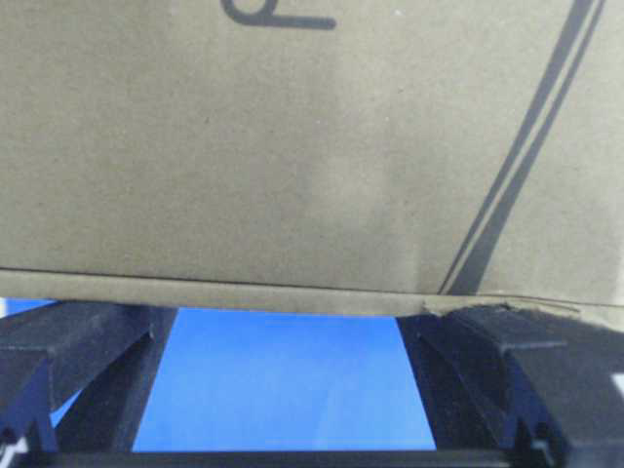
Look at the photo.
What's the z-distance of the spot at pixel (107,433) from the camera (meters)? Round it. Maybe 0.12 m.
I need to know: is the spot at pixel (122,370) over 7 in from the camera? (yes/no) No
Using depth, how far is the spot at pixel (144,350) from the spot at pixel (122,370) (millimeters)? Best guess: 7 mm.
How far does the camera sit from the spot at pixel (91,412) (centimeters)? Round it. I'd say 12 cm.
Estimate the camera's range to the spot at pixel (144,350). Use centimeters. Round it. About 14 cm.
